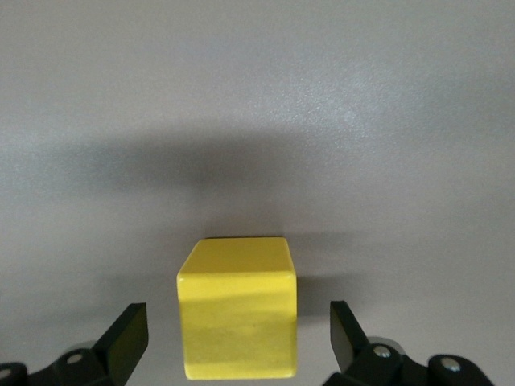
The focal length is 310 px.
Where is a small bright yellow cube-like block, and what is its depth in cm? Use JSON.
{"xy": [236, 283], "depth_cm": 12.6}
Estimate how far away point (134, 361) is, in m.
0.134
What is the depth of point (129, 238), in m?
0.168
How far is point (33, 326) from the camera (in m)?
0.177
